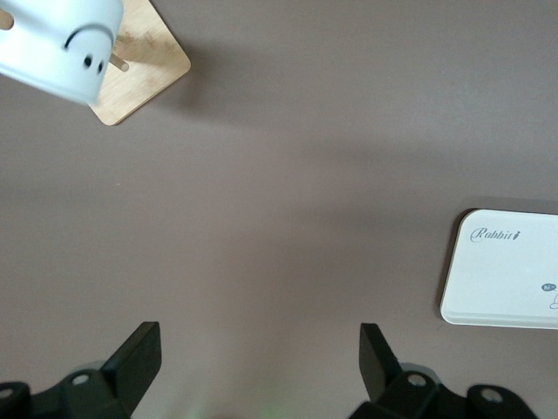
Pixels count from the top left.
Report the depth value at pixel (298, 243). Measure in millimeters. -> 576
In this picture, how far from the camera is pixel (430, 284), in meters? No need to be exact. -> 0.61
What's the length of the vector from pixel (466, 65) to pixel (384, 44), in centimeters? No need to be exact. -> 13
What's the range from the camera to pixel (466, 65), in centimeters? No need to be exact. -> 51
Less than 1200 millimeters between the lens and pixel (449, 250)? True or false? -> true
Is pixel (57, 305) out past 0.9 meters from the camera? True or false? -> false
